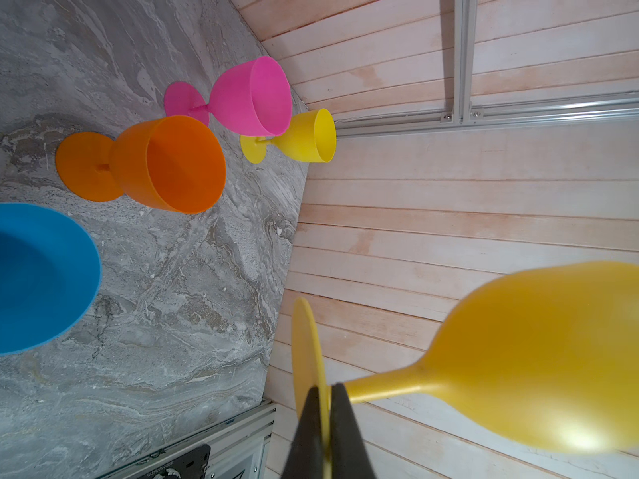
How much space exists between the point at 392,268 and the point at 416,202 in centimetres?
16.6

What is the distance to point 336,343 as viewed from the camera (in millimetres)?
684

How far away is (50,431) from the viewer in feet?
1.019

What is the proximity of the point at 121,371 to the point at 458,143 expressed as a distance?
775 millimetres

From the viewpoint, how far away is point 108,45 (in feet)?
1.093

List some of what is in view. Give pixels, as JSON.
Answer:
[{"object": "orange glass", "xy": [166, 164]}, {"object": "pink glass", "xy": [249, 95]}]

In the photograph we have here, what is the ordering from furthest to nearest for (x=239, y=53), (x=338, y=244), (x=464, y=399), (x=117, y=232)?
(x=338, y=244)
(x=239, y=53)
(x=117, y=232)
(x=464, y=399)

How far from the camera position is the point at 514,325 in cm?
10.1

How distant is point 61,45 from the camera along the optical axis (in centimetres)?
29.7

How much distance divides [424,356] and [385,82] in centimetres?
64.0

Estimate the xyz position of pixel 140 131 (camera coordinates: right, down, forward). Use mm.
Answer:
(-150, -85, 233)

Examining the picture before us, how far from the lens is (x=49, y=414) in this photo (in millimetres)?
309

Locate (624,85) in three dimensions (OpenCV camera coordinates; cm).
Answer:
(57.0, -26.9, 49.4)

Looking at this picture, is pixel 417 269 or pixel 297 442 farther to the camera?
pixel 417 269

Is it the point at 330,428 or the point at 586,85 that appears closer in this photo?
the point at 330,428

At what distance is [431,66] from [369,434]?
2.508 ft

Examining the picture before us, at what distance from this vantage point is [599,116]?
0.527 metres

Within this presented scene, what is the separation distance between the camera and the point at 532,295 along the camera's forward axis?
0.105 m
